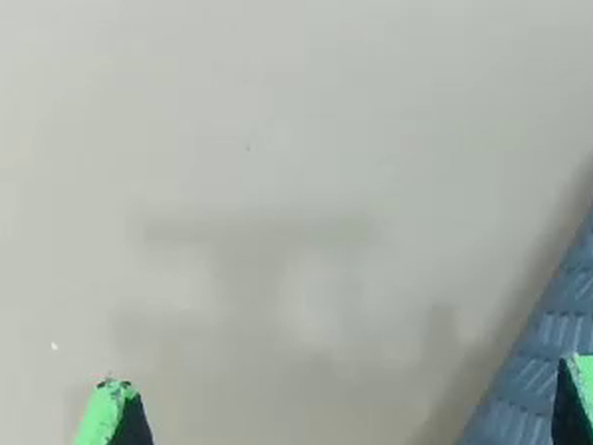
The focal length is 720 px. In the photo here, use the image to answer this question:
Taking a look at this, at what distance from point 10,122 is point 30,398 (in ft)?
0.317

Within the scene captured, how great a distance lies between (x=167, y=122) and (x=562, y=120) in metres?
0.145

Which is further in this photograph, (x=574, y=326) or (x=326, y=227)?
(x=326, y=227)

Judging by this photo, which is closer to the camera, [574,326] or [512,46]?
[574,326]

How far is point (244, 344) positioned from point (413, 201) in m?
0.077

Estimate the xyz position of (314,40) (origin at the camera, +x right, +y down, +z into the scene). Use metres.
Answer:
(0.006, -0.065, 0.254)

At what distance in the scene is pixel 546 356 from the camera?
21.5cm

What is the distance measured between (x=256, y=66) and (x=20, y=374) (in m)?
0.136

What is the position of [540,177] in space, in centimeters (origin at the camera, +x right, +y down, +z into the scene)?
(9.0, -1.7, 25.6)

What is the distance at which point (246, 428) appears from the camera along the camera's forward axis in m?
0.241

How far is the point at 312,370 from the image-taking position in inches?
9.63

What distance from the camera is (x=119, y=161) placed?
24.6 centimetres

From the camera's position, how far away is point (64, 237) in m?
0.242

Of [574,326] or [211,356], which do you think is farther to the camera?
[211,356]

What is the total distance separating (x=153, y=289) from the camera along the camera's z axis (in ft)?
0.798

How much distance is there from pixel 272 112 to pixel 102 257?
7.7 centimetres

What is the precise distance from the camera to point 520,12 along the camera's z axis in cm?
26.1

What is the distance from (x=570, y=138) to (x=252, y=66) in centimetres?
12.1

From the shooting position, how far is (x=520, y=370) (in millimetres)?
231

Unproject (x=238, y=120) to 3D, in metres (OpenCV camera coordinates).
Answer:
(-0.020, -0.035, 0.250)

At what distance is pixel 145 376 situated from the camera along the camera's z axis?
0.240m
